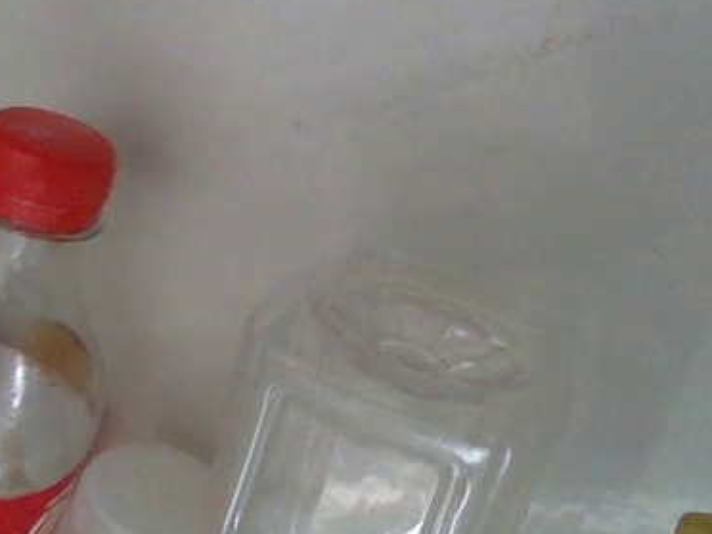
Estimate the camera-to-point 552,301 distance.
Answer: Roughly 16.6 cm from the viewpoint.
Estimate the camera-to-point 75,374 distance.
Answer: Roughly 19.2 cm from the viewpoint.
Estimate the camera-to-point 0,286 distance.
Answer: Roughly 17.5 cm from the viewpoint.
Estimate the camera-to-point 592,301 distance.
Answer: Roughly 16.3 cm from the viewpoint.
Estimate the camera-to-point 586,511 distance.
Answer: Roughly 17.5 cm from the viewpoint.
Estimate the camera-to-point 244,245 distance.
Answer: Roughly 18.7 cm from the viewpoint.
